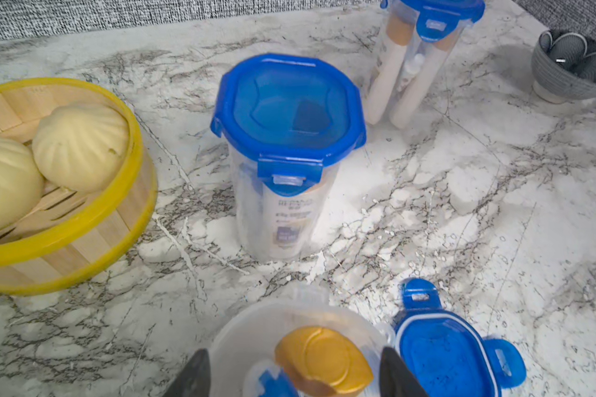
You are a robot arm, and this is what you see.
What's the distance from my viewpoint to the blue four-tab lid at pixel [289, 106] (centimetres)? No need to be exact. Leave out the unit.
17
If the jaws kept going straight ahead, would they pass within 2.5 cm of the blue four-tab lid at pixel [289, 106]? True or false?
false
